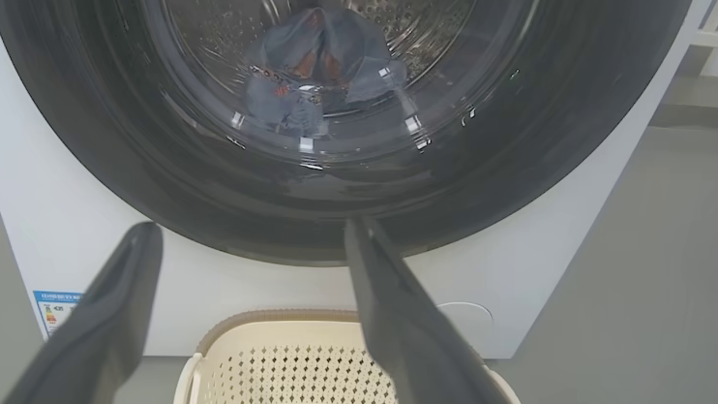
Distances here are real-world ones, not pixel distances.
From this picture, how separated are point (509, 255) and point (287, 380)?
0.972 feet

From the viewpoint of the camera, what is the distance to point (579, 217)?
554mm

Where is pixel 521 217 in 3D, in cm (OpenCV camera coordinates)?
(16.6, 1.5, 53.7)

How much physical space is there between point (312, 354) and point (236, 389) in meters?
0.10

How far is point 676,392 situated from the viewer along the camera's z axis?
740 mm

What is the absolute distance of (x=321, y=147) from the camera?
457 mm

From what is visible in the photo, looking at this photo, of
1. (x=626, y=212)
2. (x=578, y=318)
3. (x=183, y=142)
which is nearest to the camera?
(x=183, y=142)

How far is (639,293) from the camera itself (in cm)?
90.1

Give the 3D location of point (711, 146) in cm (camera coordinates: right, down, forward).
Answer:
(95.1, -15.4, 145.1)

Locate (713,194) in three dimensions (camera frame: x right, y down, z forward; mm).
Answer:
(810, -21, 1235)

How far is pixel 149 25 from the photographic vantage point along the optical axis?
0.35 m

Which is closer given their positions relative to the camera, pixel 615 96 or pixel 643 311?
pixel 615 96

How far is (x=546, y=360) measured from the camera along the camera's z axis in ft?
2.43

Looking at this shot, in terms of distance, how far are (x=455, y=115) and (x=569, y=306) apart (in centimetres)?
52.4

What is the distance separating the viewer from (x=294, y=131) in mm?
449

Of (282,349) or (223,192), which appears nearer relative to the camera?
(223,192)

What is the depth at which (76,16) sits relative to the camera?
0.31 metres

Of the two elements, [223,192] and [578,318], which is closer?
[223,192]

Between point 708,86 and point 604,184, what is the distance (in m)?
1.38

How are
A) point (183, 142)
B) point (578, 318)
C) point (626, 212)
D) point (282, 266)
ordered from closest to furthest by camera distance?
point (183, 142) → point (282, 266) → point (578, 318) → point (626, 212)

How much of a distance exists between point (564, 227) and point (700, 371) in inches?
16.14

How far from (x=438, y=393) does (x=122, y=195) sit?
38.6cm

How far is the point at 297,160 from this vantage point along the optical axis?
44.8cm
